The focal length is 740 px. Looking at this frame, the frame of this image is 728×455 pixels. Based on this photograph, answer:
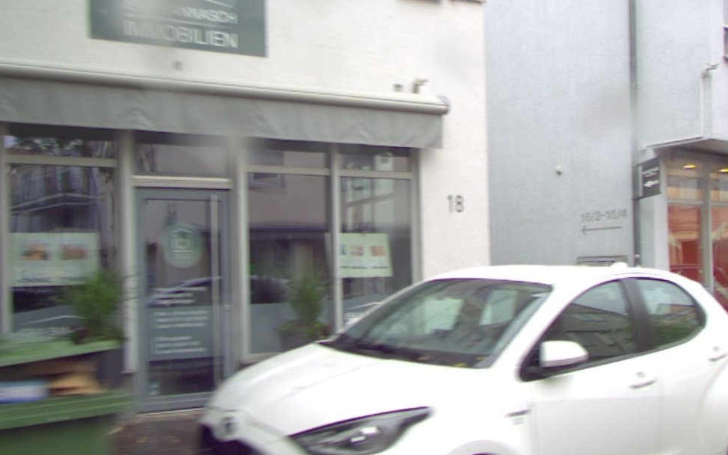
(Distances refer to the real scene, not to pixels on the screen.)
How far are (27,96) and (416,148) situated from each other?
424 centimetres

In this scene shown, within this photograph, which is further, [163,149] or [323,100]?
[163,149]

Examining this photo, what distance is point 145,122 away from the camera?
691 centimetres

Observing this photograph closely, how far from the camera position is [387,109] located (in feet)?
26.9

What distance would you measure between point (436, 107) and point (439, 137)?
12.2 inches

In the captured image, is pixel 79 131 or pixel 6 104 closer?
pixel 6 104

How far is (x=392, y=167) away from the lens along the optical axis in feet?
28.0

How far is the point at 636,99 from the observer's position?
38.7 ft

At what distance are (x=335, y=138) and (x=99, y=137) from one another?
2.47m

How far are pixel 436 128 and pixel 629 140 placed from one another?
493 centimetres

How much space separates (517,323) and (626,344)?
93 cm

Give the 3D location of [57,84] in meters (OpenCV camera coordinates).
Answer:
(-2.76, -1.23, 6.54)

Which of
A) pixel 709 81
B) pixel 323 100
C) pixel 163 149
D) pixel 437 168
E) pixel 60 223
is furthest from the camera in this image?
pixel 709 81

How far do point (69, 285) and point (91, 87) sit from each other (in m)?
1.76

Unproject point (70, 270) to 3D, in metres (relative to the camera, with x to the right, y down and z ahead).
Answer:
(-2.77, 0.39, 6.81)

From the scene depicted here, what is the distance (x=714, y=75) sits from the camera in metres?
11.0

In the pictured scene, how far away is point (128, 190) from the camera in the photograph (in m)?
7.04

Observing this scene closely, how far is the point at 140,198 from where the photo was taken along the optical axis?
717 centimetres

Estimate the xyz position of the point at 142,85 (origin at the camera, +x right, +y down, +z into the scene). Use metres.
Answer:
(-2.08, -1.28, 6.89)

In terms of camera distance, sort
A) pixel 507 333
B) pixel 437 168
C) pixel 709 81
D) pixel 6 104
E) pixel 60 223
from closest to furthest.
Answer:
pixel 507 333 < pixel 6 104 < pixel 60 223 < pixel 437 168 < pixel 709 81

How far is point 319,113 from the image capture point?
7.79 m

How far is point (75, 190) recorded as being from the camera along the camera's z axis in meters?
6.86
